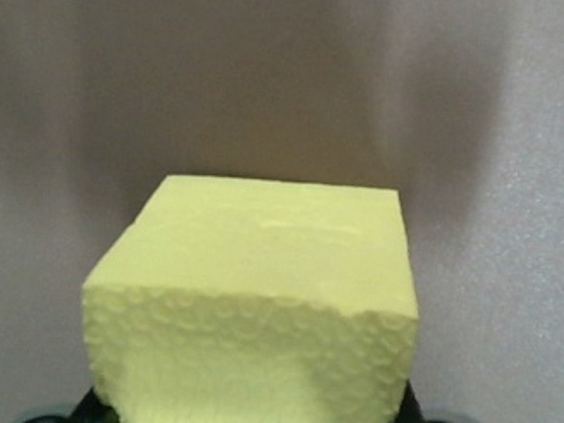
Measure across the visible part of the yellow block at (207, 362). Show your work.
Real span ~ 5.7 cm
Edge pixels: (90, 362), (410, 362)
Span in pixels = 410 - 90 = 320 px
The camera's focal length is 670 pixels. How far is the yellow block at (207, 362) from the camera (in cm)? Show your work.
Distance from the camera = focal length * real span / span in pixels = 670 * 5.7 / 320 = 11.9 cm
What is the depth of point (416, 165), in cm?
16.6
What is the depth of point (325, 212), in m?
0.151
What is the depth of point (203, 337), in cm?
11.5
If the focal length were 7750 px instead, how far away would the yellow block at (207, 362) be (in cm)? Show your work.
Distance from the camera = focal length * real span / span in pixels = 7750 * 5.7 / 320 = 138.0 cm
